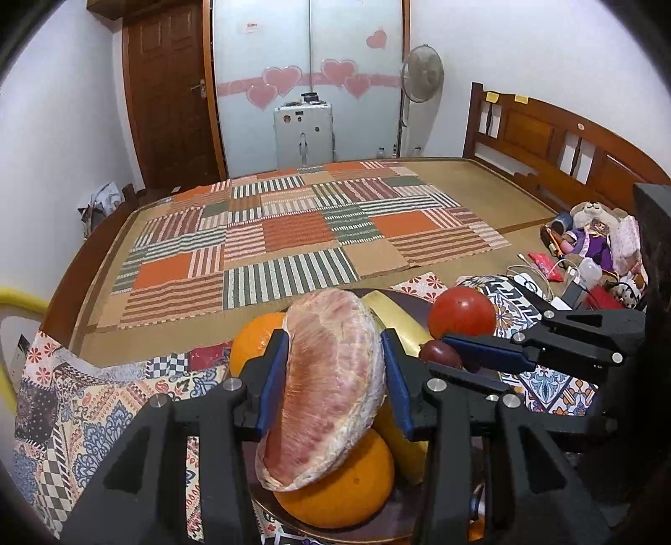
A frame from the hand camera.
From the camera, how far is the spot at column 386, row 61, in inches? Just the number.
59.6
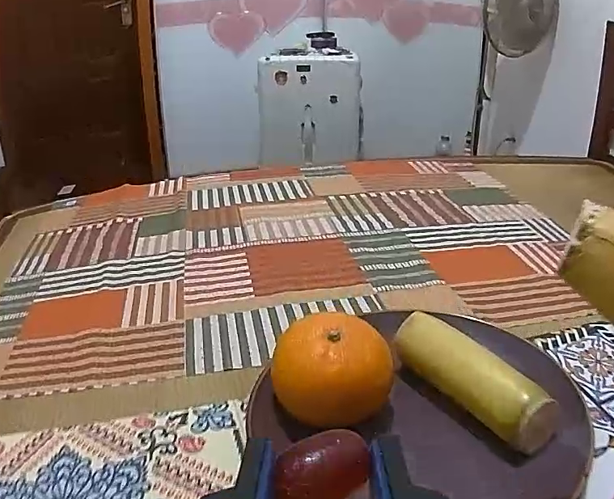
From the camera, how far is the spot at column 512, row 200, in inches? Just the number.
44.3
